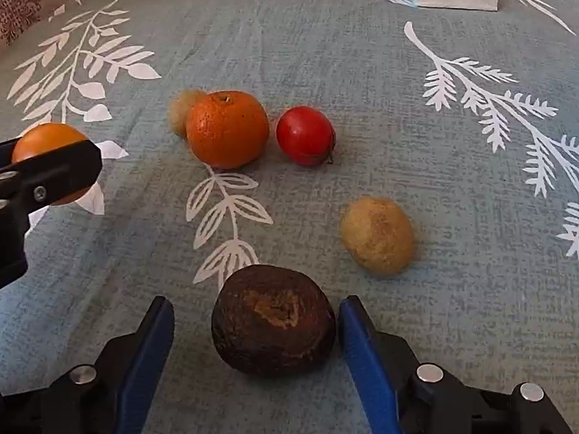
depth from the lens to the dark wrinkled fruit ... 10.6 centimeters
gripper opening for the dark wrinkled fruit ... 4.0 centimeters
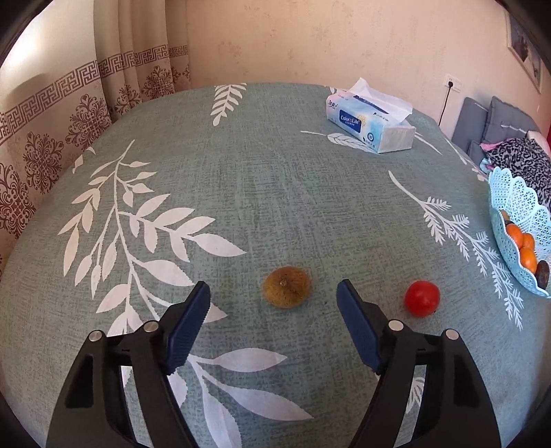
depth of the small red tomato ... 10.9 centimeters
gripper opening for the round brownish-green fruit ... 2.9 centimeters
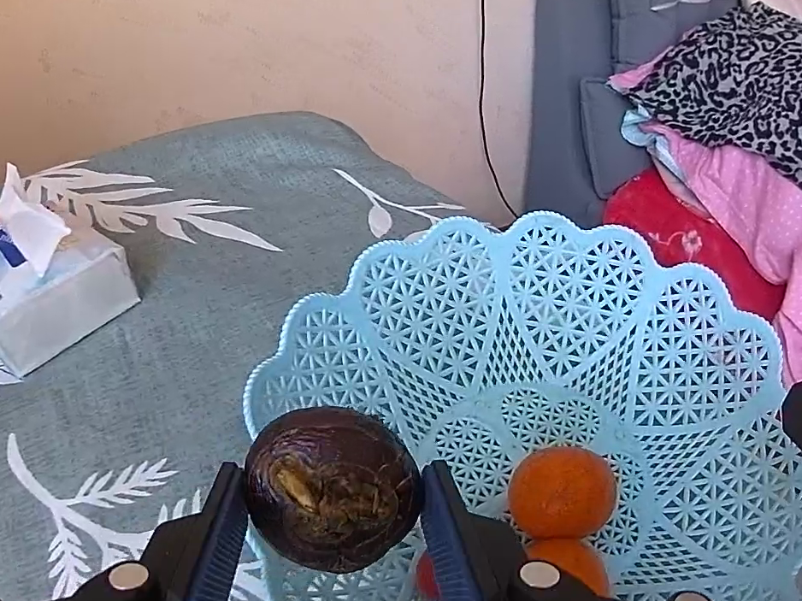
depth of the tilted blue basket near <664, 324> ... 20.3 centimeters
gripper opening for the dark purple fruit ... 3.7 centimeters
